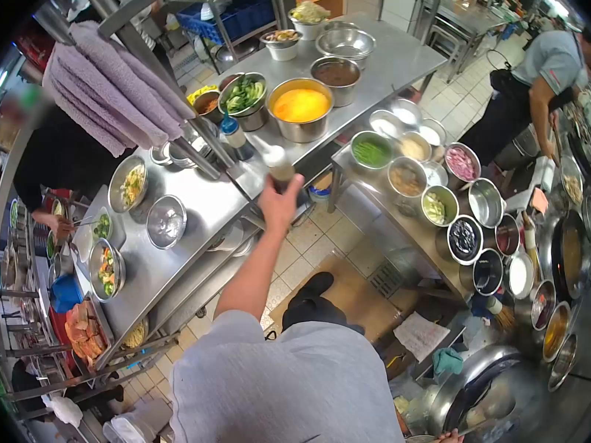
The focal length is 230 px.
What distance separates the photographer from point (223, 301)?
39.9 cm

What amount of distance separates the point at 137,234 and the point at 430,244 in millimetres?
1072

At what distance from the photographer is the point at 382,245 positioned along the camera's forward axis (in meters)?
1.239

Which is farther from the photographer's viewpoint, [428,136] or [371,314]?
[371,314]

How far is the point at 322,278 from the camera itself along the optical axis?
4.628ft

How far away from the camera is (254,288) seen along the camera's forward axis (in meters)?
0.429

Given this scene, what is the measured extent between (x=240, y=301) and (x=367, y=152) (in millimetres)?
606

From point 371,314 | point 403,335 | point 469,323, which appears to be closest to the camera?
point 469,323

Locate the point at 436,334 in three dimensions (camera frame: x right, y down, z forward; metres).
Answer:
(0.527, 0.420, 0.652)

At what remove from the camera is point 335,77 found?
2.187 ft

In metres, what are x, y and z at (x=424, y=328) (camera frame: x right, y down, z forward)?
(0.534, 0.440, 0.753)

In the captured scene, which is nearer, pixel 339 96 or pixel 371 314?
pixel 339 96

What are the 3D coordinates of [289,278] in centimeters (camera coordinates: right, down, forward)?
(-4.3, 37.0, 145.6)

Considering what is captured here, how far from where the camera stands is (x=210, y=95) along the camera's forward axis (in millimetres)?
728

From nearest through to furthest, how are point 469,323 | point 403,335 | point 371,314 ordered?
point 469,323, point 403,335, point 371,314

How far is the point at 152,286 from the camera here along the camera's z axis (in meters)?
0.663

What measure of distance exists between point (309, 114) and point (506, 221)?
2.836 feet

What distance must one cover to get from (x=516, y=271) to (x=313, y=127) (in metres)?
0.874

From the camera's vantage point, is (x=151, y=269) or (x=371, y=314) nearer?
(x=151, y=269)

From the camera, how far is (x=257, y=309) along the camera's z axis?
0.429m

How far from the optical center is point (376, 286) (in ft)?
4.515

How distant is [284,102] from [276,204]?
38.4 centimetres

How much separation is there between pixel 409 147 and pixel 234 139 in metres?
0.586
